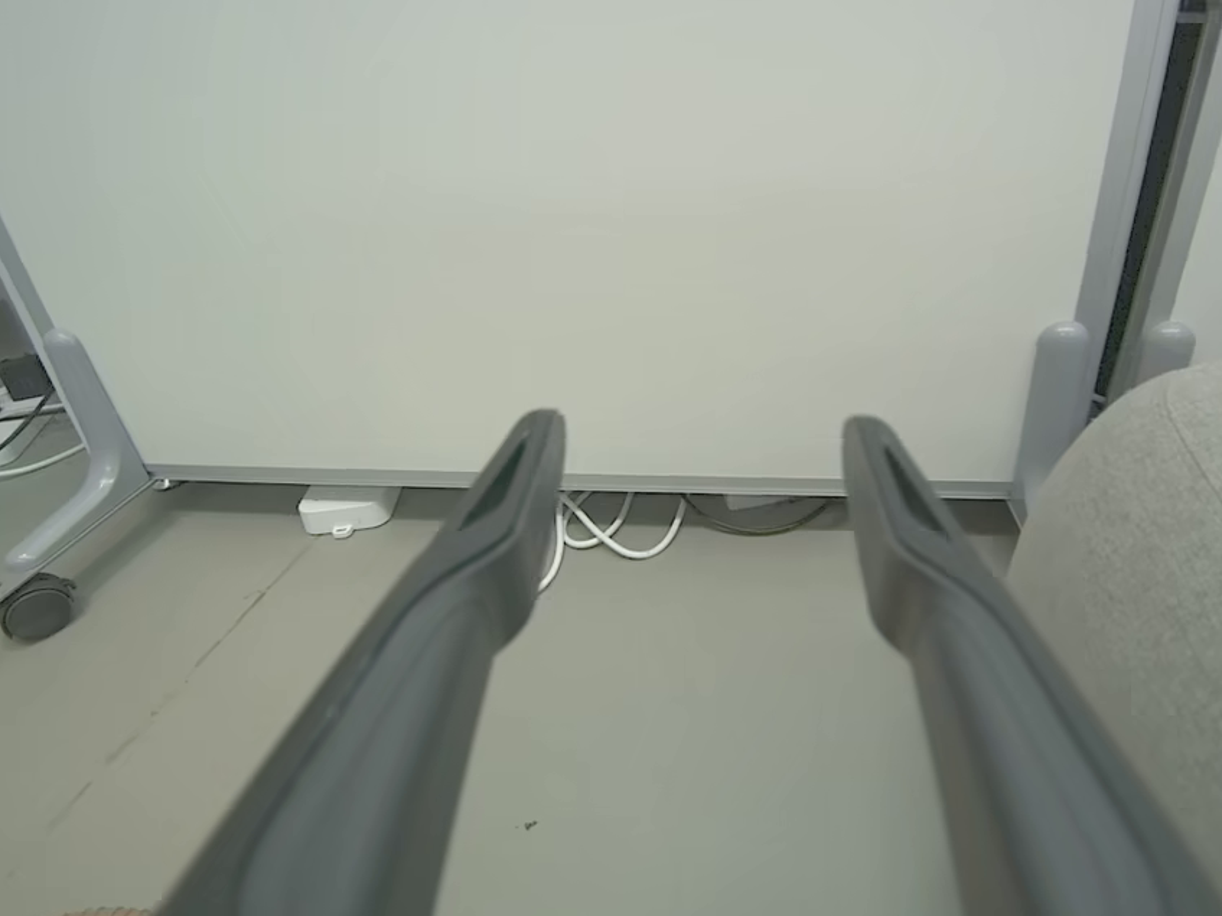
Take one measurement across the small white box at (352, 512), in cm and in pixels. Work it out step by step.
Actual size ≈ 9.7 cm
Edge pixels: (299, 512), (391, 512)
Apparent size = 391 - 299 = 92 px
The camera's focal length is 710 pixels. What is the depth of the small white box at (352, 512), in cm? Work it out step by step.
Depth = focal length · actual size / apparent size = 710 · 9.7 / 92 = 74.9 cm
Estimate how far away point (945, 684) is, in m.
0.071
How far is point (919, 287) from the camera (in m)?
0.569
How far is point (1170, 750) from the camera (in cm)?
20.7
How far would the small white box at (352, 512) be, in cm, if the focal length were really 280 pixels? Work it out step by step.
Depth = focal length · actual size / apparent size = 280 · 9.7 / 92 = 29.5 cm
